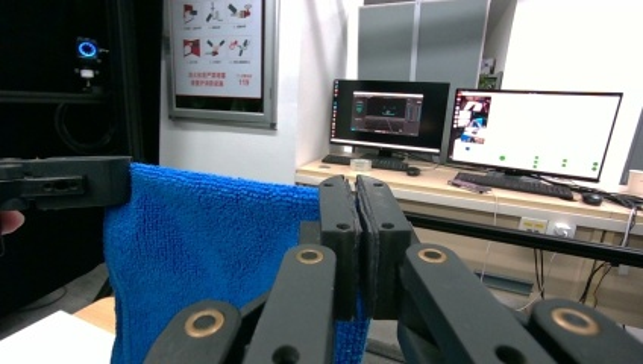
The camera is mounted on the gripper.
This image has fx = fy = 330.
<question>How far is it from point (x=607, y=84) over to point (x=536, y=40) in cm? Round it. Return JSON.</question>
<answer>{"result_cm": 74}</answer>
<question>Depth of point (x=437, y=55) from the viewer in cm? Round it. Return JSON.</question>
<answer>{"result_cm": 177}</answer>
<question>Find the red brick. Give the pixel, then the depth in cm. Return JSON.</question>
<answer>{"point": null, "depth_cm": null}</answer>
